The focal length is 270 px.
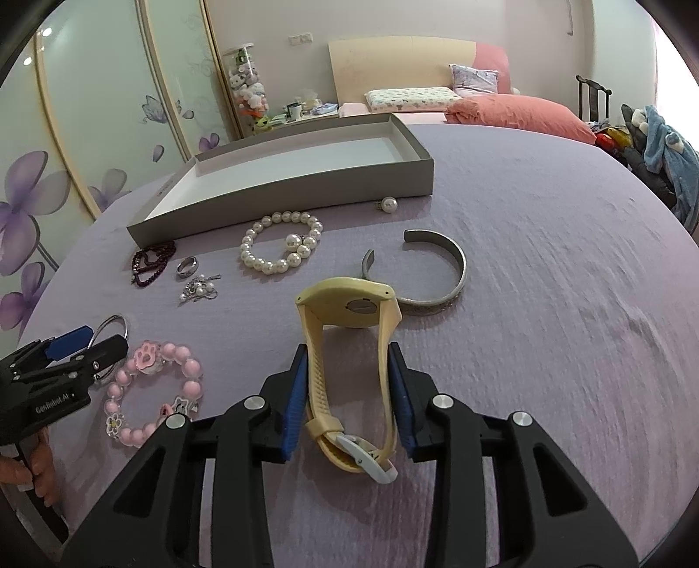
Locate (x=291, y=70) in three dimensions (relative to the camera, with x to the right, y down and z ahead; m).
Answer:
(-0.454, -1.682, 1.597)

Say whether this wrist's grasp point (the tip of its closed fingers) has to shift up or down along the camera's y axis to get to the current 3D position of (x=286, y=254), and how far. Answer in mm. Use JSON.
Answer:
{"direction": "up", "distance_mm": 58}

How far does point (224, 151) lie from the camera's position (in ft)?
1.189

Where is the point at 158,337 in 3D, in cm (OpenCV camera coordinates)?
(-13.9, 3.9, 15.8)

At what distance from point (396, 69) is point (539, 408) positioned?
2.257 m

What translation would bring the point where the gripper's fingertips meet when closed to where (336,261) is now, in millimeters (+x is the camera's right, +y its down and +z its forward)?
(-10, -52, 53)

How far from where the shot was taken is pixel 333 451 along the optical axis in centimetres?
9.3

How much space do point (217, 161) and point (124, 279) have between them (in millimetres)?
247

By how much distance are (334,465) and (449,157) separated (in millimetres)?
322

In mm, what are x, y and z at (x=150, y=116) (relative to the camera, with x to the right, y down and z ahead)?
(-1038, -875, 912)

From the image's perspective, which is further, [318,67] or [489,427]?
[318,67]

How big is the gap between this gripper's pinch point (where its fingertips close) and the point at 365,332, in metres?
0.018

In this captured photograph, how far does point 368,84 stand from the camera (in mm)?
1665

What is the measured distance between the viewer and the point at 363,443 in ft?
0.312

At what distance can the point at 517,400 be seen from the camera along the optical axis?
102 millimetres

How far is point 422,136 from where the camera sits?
0.340 meters

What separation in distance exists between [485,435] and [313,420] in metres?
0.065

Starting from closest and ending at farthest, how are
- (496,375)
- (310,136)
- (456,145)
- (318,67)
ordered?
(496,375) < (456,145) < (310,136) < (318,67)

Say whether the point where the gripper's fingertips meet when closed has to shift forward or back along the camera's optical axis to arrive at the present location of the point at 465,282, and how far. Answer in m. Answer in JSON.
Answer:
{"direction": "forward", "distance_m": 0.025}

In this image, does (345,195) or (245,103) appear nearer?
(345,195)

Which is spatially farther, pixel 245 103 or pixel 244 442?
pixel 245 103

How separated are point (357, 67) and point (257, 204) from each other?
2.068 m

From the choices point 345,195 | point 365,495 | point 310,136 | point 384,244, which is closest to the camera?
point 365,495

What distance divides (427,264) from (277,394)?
12.6 centimetres

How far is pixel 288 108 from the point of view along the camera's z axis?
5.608 ft

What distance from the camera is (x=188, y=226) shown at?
23.0 centimetres

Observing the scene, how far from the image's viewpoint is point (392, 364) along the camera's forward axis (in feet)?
0.325
